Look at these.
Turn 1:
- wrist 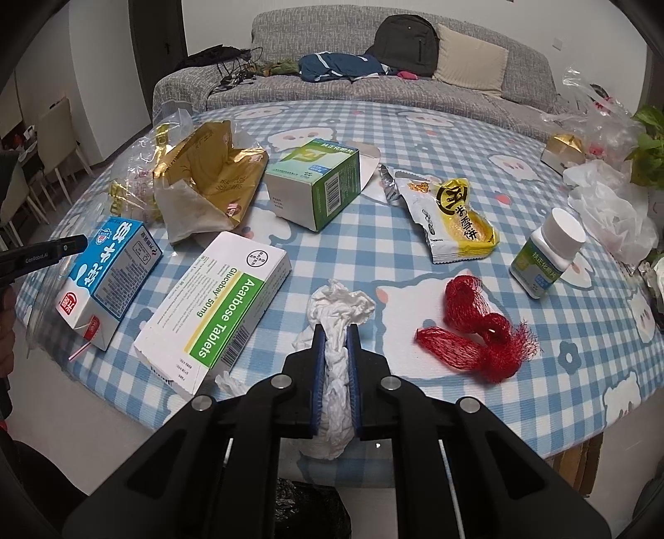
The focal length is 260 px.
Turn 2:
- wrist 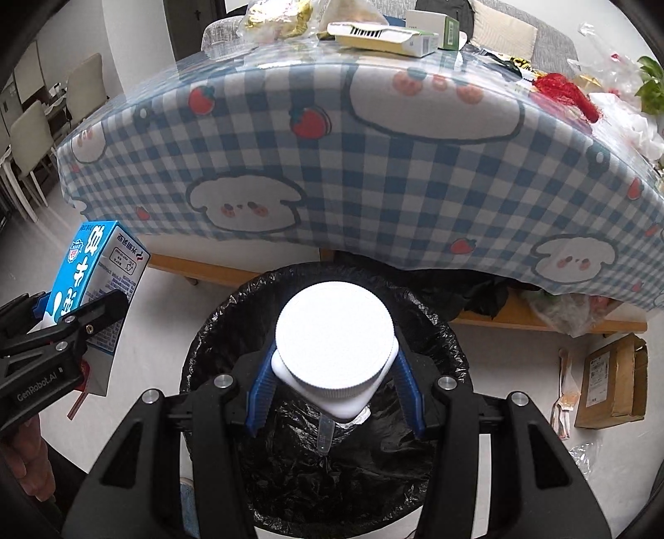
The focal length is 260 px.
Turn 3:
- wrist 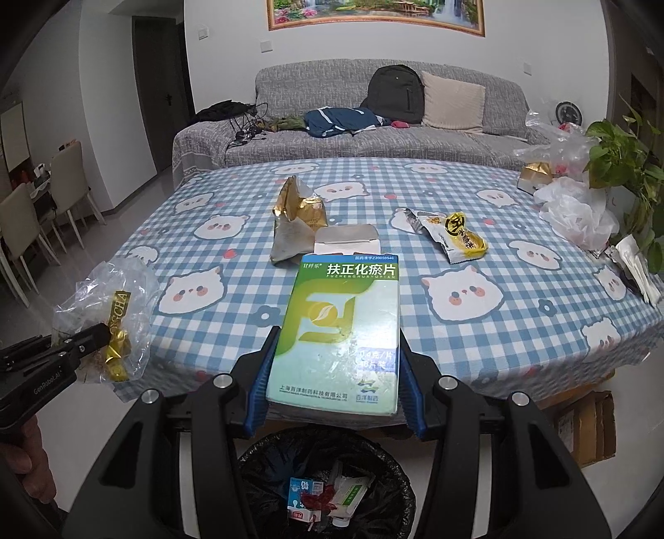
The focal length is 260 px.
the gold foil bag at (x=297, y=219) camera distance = 28.8 centimetres
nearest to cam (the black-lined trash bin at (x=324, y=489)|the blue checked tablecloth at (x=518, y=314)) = the blue checked tablecloth
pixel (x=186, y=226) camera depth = 43.1 centimetres
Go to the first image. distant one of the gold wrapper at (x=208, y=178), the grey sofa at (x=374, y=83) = the grey sofa
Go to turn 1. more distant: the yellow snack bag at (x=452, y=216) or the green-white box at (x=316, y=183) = the yellow snack bag
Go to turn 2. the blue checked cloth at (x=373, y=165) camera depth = 15.8 centimetres
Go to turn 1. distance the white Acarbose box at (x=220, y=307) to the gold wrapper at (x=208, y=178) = 15.4 centimetres
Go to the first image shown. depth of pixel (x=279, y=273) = 17.0 centimetres
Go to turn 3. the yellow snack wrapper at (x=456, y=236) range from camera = 35.0 centimetres
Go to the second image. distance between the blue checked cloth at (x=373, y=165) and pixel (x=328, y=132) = 3.8 centimetres
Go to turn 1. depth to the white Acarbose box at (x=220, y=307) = 14.3 centimetres
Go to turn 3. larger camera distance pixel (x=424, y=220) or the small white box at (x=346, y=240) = pixel (x=424, y=220)
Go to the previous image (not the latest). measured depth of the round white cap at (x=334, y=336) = 7.5 centimetres
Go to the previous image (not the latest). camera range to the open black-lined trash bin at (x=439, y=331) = 23.3 centimetres
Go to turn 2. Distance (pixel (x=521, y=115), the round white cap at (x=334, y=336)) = 15.5 centimetres
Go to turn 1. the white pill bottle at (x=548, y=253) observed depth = 14.3 centimetres
